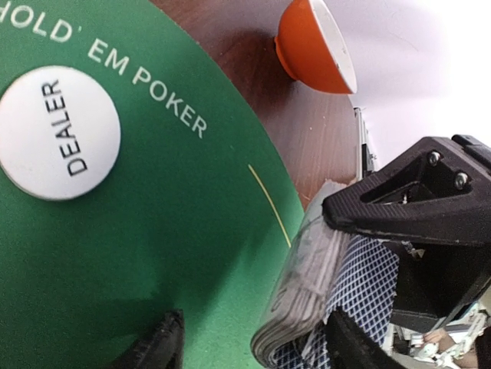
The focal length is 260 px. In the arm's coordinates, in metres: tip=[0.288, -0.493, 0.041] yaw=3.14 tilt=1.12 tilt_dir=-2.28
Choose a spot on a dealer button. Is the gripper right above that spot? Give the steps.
Dealer button: at (60, 132)
Spot straight below the gripper: (255, 324)
Offset right in the image: about -0.077 m
Offset up in the image: about 0.060 m
Image right, in the arm's axes = (cos(yaw), sin(yaw)) = (cos(3.14), sin(3.14)) = (-1.000, 0.002)
Image up, in the arm's axes = (-sin(yaw), cos(yaw)) = (-0.002, -1.000)
Move = offset right * image right + offset up * image up = -0.077 * (-1.000, 0.002) + 0.060 * (-0.002, -1.000) = (0.077, -0.060) m
Goal = tip + move = (0.288, -0.493) + (0.077, -0.060) = (0.365, -0.553) m
Length of the move = sqrt(0.077^2 + (-0.060)^2) = 0.098 m
Lined up (within 0.02 m)? 0.098 >= 0.02, so no
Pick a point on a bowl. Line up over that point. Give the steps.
Bowl: at (314, 48)
Spot straight below the gripper: (255, 324)
Offset right in the image: about 0.056 m
Offset up in the image: about 0.189 m
Image right, in the arm's axes = (cos(yaw), sin(yaw)) = (cos(3.14), sin(3.14)) = (-1.000, 0.002)
Image up, in the arm's axes = (-sin(yaw), cos(yaw)) = (-0.002, -1.000)
Move = offset right * image right + offset up * image up = 0.056 * (-1.000, 0.002) + 0.189 * (-0.002, -1.000) = (-0.056, -0.189) m
Goal = tip + move = (0.288, -0.493) + (-0.056, -0.189) = (0.232, -0.682) m
Length of the move = sqrt((-0.056)^2 + (-0.189)^2) = 0.197 m
Lined up before the move (within 0.02 m)? 0.197 >= 0.02, so no
